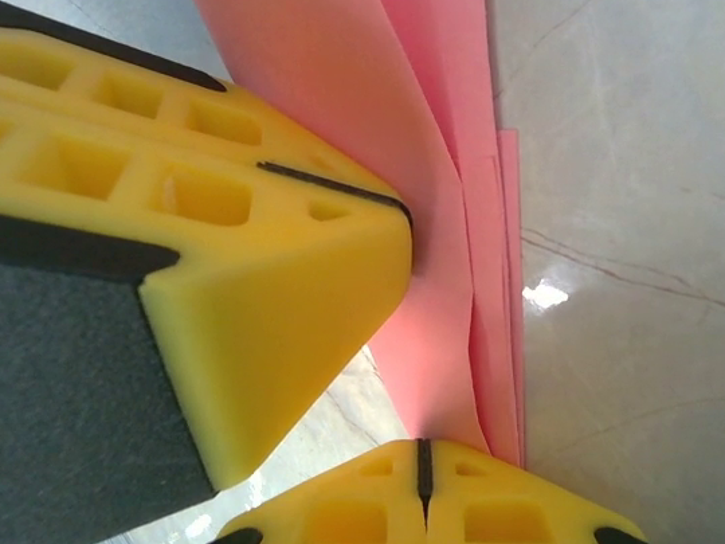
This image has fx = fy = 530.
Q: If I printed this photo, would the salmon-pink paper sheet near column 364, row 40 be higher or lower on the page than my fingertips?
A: Higher.
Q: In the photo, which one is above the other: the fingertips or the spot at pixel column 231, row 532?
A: The fingertips.
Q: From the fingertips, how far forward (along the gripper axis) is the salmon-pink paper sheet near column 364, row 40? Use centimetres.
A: Around 1.4 cm.
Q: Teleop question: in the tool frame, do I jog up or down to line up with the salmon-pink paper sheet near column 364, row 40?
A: Up.
